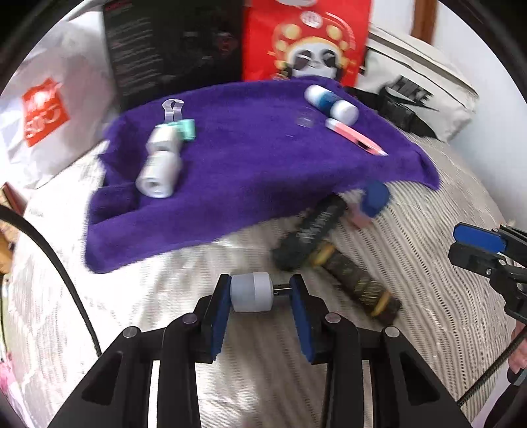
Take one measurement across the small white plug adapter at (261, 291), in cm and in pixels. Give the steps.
True size: about 2.2 cm
Endpoints: (261, 272), (261, 312)
Size in the image = 312 - 272 = 40 px
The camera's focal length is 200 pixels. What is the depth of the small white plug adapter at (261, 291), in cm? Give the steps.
Distance from the camera = focal length * true size / size in the image = 200 * 2.2 / 40 = 11.0 cm
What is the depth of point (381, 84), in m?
0.273
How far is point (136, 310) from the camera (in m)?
0.116
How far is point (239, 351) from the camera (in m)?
0.108
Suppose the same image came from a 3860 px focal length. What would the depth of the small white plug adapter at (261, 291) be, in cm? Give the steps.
Distance from the camera = focal length * true size / size in the image = 3860 * 2.2 / 40 = 212.3 cm
